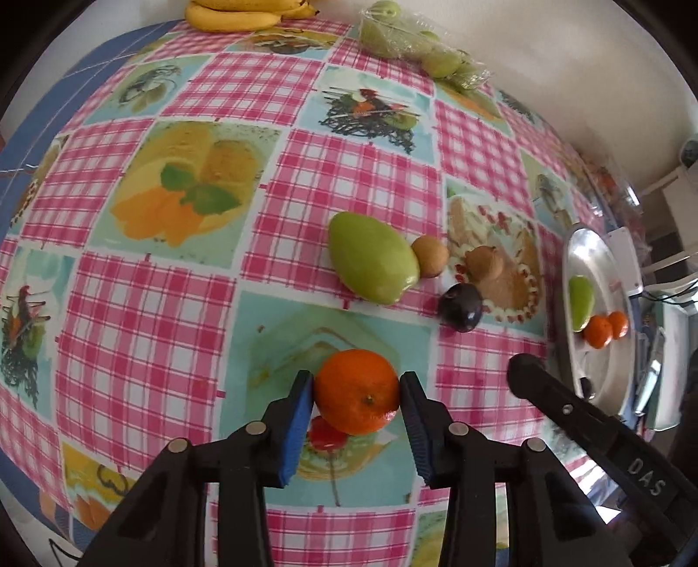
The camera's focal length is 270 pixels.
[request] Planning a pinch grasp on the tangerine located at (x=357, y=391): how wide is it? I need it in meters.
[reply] 0.037 meters
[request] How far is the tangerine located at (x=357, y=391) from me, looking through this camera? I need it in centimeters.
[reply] 10.8 centimeters
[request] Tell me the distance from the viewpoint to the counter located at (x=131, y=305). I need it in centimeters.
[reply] 11.4 centimeters
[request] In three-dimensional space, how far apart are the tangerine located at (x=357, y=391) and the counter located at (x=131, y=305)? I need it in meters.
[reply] 0.133 meters
